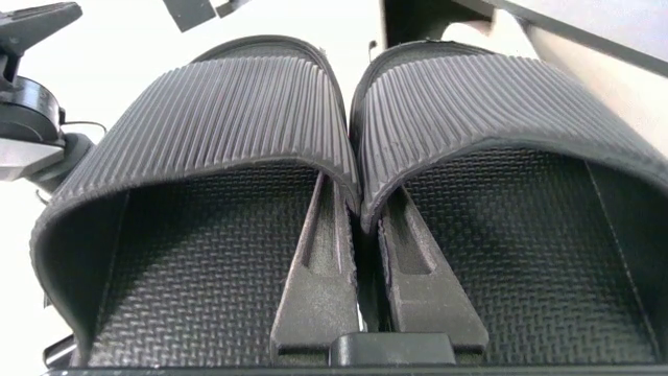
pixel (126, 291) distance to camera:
10.2 centimeters
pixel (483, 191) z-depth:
11.5 centimeters
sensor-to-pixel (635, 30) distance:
30.9 centimeters
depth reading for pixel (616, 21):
32.3 centimeters
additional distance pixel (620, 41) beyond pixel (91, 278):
20.8 centimeters
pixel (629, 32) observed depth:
30.8 centimeters
